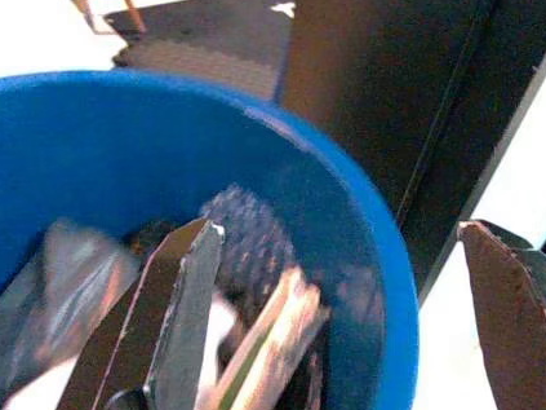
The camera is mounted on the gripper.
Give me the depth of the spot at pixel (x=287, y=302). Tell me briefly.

About 10.9 inches from the camera.

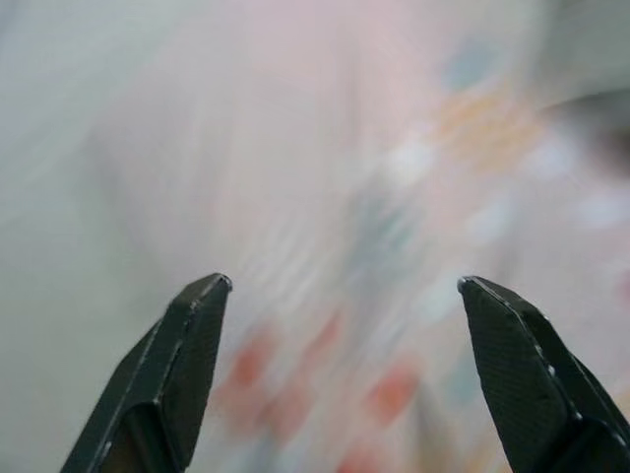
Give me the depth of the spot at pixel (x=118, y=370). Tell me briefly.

About 3.2 inches from the camera.

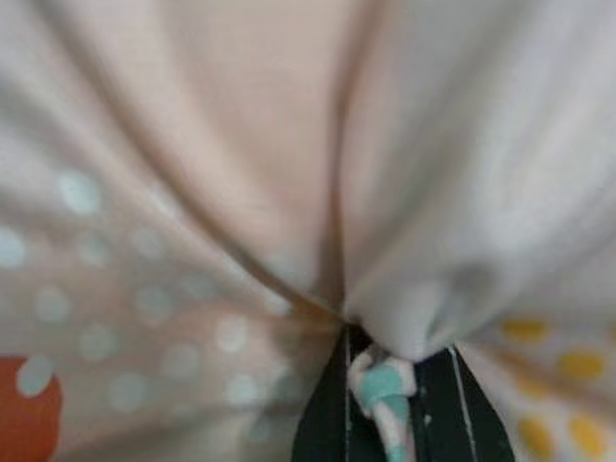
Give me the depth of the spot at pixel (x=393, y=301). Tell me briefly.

About 2.9 inches from the camera.

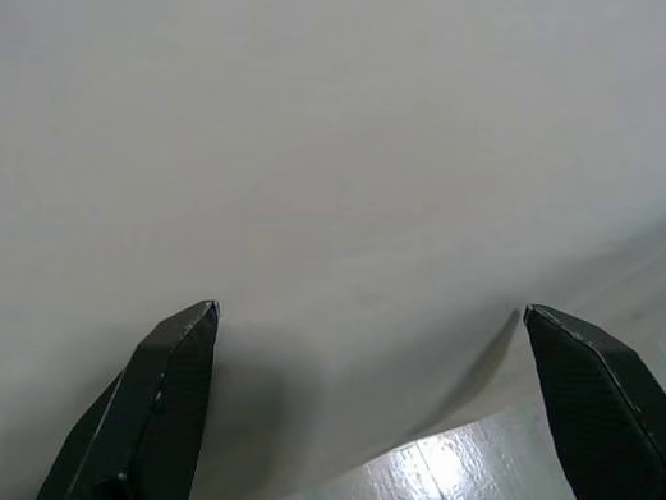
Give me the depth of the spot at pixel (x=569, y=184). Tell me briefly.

About 4.9 inches from the camera.

